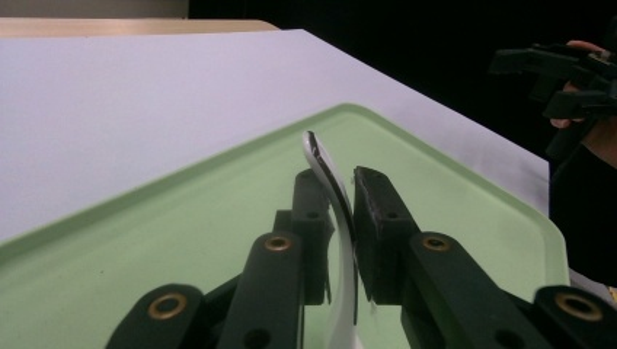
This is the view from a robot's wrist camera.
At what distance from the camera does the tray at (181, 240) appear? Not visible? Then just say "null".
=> 18.3 centimeters.
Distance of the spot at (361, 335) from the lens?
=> 17.5 centimeters.
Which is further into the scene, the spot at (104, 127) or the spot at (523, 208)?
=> The spot at (523, 208).
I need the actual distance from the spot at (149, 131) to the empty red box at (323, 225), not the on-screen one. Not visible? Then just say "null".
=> null
